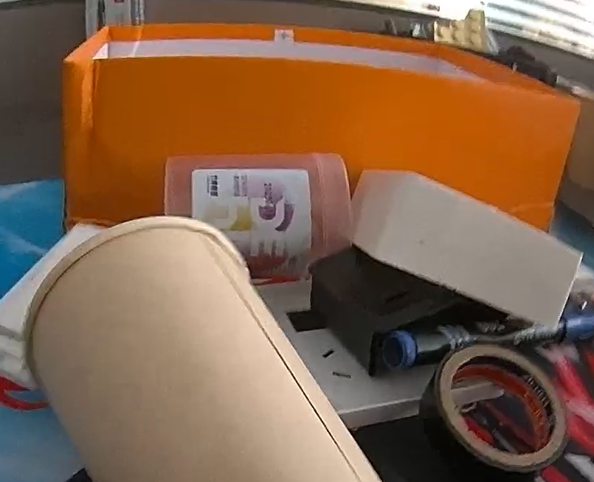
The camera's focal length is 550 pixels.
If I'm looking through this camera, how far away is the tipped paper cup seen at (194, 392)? Roughly 4.1 inches from the viewpoint.
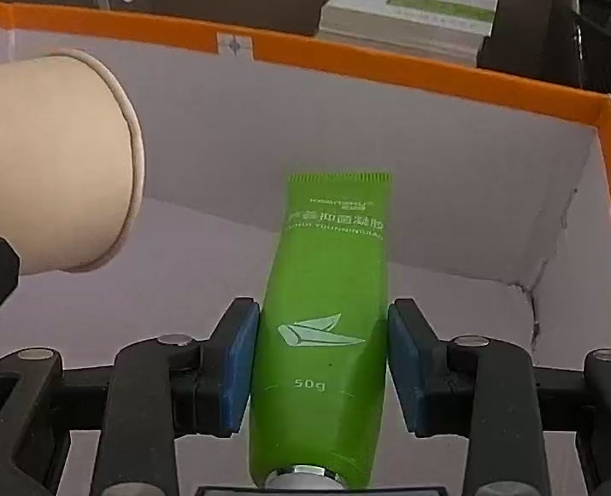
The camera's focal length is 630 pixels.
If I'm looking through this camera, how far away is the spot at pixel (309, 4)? Roughly 15.3 inches from the viewpoint.
